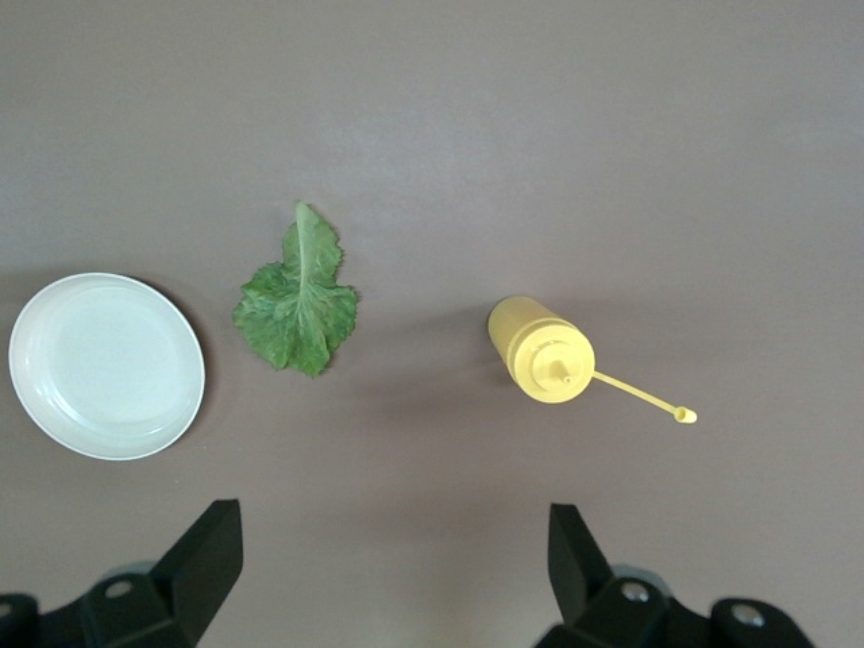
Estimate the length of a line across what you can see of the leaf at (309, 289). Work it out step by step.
Real size: about 14.1 cm
Opposite edges: (264, 358), (339, 245)
Size in the image = sqrt((339 - 264)^2 + (358 - 245)^2) = 136 px
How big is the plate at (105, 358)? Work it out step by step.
Real size: about 19.8 cm
Opposite edges: (10, 366), (203, 366)
Size in the image = 203 - 10 = 193 px
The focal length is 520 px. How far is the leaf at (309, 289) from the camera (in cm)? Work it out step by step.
Distance = focal length * real size / size in the image = 520 * 14.1 / 136 = 53.9 cm
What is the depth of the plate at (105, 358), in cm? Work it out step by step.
Distance = focal length * real size / size in the image = 520 * 19.8 / 193 = 53.3 cm
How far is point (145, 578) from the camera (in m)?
0.110
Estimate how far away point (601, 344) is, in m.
0.556
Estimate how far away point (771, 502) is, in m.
0.591
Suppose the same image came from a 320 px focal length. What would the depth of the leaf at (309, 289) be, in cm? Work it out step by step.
Distance = focal length * real size / size in the image = 320 * 14.1 / 136 = 33.2 cm
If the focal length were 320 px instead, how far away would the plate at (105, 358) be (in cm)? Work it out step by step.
Distance = focal length * real size / size in the image = 320 * 19.8 / 193 = 32.8 cm
